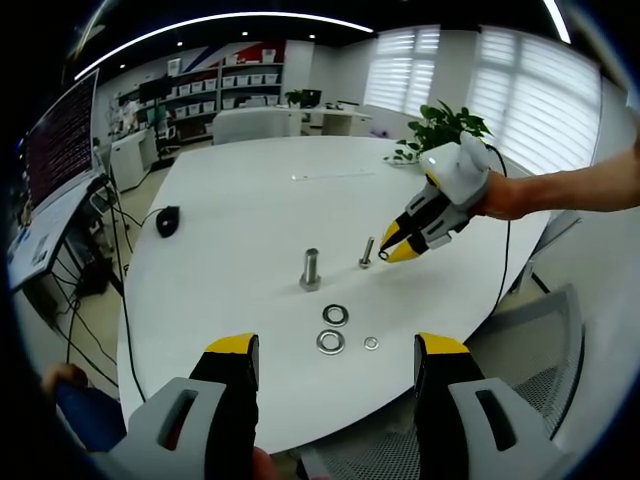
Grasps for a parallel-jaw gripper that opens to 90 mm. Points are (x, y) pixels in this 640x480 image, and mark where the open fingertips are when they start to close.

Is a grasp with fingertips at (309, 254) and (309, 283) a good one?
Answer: Yes

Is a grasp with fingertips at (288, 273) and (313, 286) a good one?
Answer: No

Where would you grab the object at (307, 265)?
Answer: [[298, 262], [323, 274]]

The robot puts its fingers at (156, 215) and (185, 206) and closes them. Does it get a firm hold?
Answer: No

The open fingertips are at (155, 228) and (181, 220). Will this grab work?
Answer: Yes

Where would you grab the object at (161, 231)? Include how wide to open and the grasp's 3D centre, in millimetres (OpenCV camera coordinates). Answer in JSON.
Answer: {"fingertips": [[155, 226], [182, 217]], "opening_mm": 79, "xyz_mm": [-376, -53, 390]}

